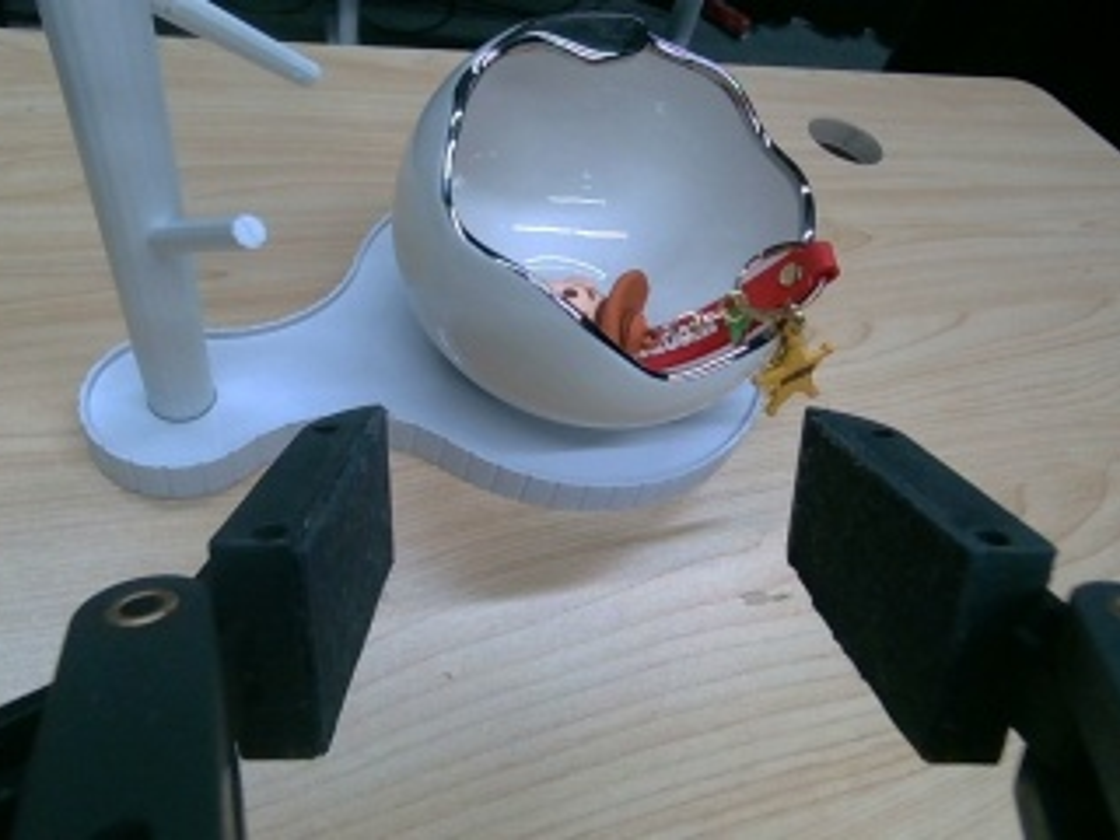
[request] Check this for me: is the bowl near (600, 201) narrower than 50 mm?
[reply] No.
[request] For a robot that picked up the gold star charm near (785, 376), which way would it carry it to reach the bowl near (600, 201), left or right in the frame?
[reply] Left.
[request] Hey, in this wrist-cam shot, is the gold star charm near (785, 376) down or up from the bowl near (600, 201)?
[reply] Down.
